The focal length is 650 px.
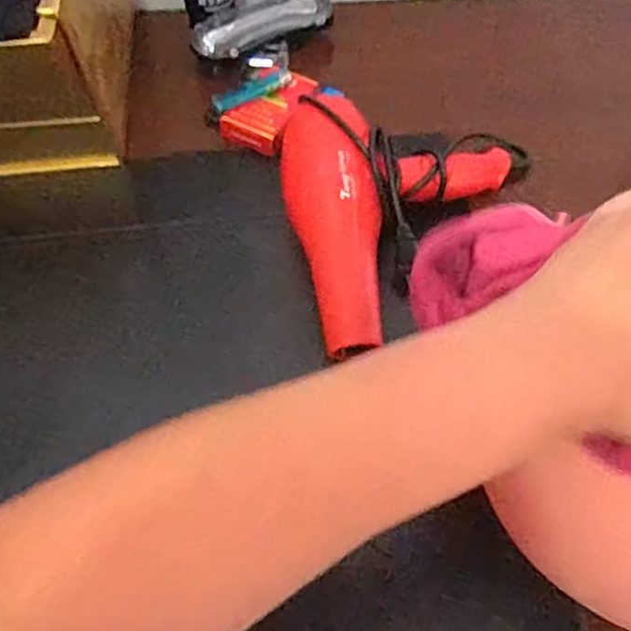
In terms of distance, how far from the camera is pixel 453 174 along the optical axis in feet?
1.829

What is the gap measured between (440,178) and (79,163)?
325 mm

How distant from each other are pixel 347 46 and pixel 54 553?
2.076 ft

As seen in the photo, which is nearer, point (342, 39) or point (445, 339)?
point (445, 339)

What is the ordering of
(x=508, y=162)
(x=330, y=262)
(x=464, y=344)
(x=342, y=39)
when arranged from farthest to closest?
1. (x=342, y=39)
2. (x=508, y=162)
3. (x=330, y=262)
4. (x=464, y=344)

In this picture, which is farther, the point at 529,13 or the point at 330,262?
the point at 529,13

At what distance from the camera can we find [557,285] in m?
0.239

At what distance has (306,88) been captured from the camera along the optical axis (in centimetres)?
62.6

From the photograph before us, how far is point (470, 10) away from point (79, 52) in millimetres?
489

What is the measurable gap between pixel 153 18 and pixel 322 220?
465 mm

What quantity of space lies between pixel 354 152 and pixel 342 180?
0.086 feet

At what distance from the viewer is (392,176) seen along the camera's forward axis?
0.519 metres

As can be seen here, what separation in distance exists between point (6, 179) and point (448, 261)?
452 millimetres

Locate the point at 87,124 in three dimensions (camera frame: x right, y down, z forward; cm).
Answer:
(-19.1, -16.6, 57.2)

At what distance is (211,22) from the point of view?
0.662 meters

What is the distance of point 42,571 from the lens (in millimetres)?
241

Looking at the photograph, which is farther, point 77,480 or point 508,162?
point 508,162

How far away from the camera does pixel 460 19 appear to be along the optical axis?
2.481 ft

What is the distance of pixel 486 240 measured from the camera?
36.2 centimetres

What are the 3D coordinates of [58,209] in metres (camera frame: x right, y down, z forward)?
(-0.250, -0.109, 0.677)

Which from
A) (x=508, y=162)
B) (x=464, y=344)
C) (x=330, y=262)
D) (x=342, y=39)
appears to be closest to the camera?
(x=464, y=344)

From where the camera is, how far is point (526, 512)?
356 mm

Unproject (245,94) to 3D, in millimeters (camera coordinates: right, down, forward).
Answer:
(-64, -211, 612)
